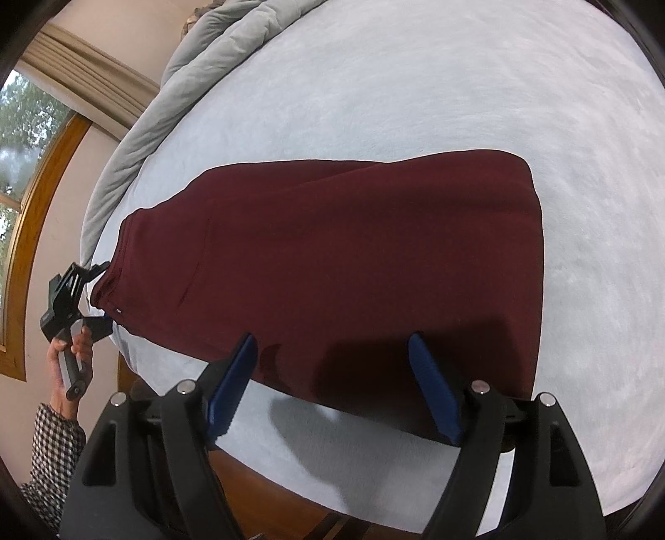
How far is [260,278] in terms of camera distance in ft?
0.647

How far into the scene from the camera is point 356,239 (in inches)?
6.57

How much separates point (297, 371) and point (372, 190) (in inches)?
5.31

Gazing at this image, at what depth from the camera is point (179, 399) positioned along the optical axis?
0.064 m

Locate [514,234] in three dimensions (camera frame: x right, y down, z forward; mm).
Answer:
(106, -24, 120)

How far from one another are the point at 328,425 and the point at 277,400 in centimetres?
4.6

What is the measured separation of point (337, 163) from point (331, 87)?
0.160 m

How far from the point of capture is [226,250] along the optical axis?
0.222 metres

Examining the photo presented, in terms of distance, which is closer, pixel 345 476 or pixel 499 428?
pixel 499 428

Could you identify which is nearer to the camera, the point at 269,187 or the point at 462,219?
the point at 462,219

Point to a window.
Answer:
(25, 137)

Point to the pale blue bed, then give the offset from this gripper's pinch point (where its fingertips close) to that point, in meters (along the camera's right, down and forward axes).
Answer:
[457, 83], offset (0.126, -0.231, 0.053)

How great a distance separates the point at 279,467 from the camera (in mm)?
155

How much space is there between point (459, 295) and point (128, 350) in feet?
1.531

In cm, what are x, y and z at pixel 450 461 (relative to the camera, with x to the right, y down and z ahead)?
(6.9, 11.0, 10.8)

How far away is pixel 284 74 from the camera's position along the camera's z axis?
341 mm

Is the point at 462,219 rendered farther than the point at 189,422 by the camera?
Yes

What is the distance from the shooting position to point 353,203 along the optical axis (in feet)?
0.566

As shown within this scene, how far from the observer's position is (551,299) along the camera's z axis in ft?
0.352
